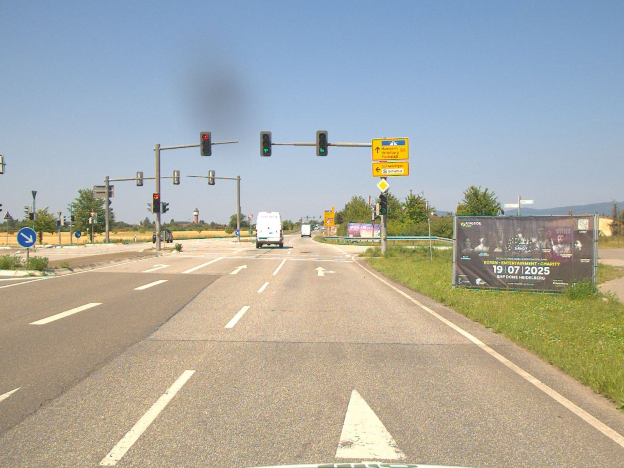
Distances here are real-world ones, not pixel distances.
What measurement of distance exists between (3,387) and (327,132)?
3092cm

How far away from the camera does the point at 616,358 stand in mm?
7132

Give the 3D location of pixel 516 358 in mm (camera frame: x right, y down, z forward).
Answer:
(2539, 1478, 7738)

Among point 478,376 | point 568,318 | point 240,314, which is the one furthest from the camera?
point 240,314

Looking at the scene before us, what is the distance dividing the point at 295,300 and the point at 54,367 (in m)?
7.57

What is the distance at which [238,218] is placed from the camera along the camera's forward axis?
62773 millimetres

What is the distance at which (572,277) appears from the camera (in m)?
14.5

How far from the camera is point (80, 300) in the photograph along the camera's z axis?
44.5 ft

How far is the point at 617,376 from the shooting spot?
588 cm

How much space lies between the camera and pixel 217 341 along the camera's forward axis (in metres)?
8.83

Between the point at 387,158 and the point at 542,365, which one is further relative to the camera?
the point at 387,158

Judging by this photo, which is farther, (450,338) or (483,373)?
(450,338)

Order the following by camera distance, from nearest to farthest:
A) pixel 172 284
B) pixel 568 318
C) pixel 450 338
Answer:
pixel 450 338 < pixel 568 318 < pixel 172 284

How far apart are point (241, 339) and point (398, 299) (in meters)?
6.29

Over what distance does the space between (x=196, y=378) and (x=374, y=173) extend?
29866 mm

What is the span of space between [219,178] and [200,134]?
976 inches

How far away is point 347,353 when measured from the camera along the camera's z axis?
8.02m

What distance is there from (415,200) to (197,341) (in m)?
67.7

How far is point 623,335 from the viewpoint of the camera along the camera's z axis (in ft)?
28.9

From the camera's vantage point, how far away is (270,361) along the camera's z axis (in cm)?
752

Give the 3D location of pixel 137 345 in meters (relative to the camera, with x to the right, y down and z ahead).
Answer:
(-2.32, 1.42, 8.51)

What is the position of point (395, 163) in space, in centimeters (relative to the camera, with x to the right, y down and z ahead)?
(475, -383, 3555)

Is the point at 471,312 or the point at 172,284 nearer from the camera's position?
the point at 471,312
